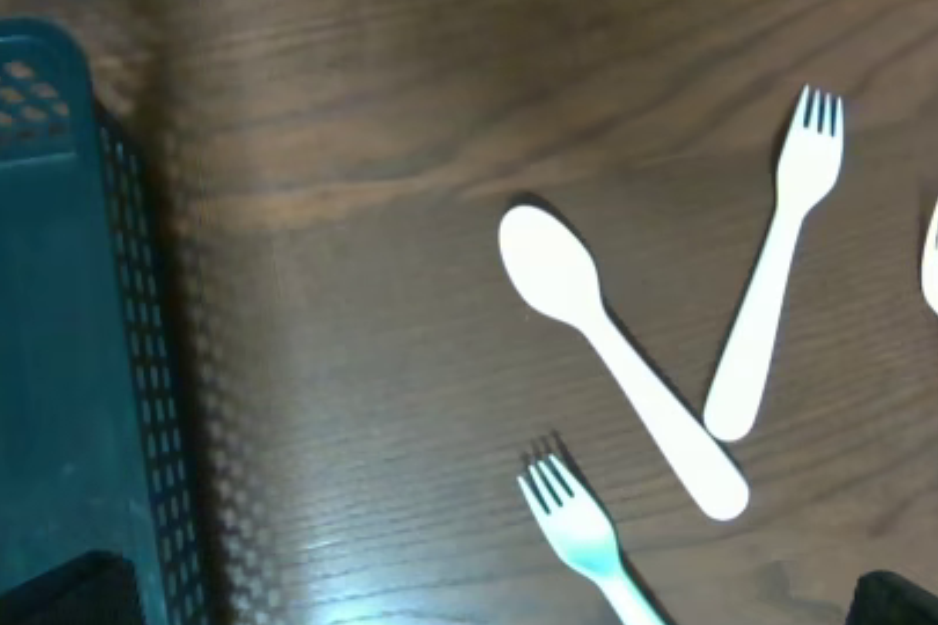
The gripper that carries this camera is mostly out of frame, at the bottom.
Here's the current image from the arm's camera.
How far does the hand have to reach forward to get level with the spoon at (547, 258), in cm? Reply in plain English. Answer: Measured along the approach axis, the fingertips are short of the spoon at (547, 258) by 23.1 centimeters.
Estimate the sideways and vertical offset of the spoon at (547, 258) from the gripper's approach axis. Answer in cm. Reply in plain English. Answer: In the gripper's own frame, pointing the fingers straight at the spoon at (547, 258) calls for a shift of 2.4 centimeters to the right and 2.6 centimeters down.
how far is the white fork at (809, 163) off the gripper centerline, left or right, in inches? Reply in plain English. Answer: Laterally, the white fork at (809, 163) lies away from the gripper tips by 5.4 inches to the right.
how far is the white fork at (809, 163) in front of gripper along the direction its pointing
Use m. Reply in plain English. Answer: Counting only the direction the gripper points, the white fork at (809, 163) is ahead of the jaw tips by 0.255 meters.
